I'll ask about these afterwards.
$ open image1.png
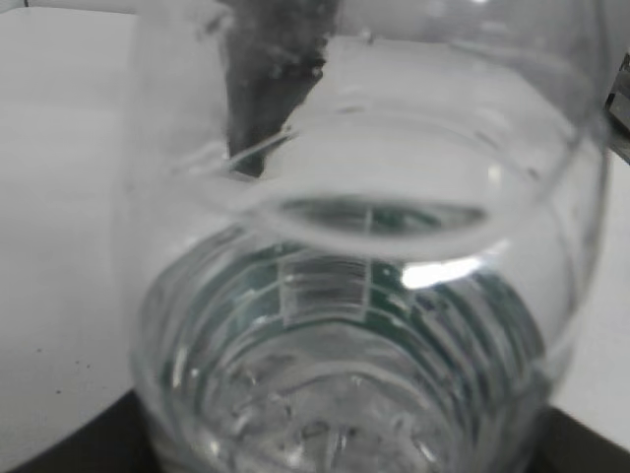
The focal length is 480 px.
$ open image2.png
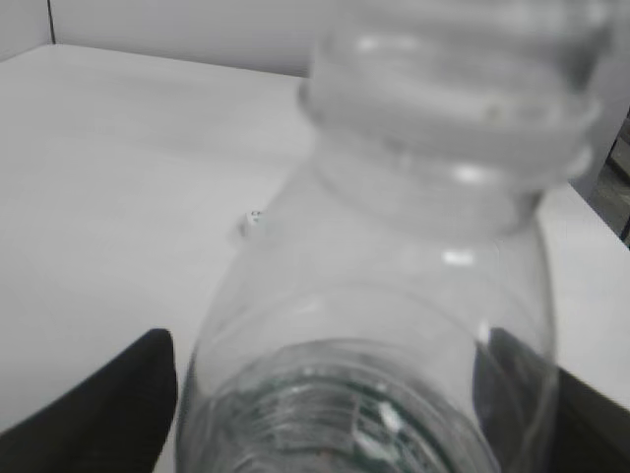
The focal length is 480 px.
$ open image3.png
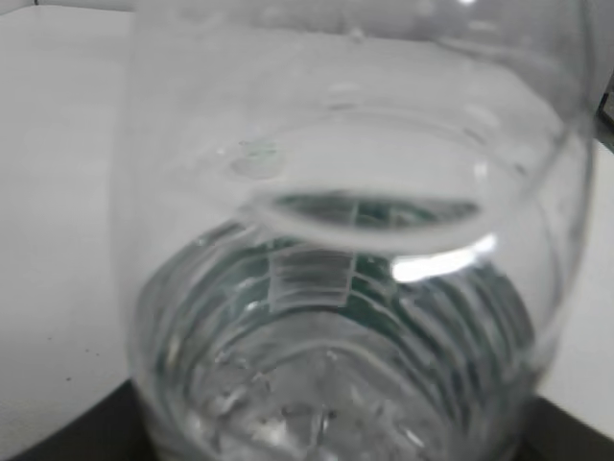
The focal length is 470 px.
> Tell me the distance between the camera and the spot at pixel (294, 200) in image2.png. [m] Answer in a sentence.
I'd say 0.341m.
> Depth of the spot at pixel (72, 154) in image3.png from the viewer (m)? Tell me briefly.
Close to 0.291m.
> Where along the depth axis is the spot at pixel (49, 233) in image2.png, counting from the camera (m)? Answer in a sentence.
It's about 0.282m away.
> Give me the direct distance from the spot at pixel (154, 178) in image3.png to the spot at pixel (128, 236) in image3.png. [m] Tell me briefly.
roughly 0.058m
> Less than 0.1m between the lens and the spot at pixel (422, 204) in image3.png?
no
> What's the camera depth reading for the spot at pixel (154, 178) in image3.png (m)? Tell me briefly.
Estimated at 0.280m.
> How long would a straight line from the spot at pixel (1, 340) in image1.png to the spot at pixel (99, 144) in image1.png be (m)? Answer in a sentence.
They're about 0.162m apart.
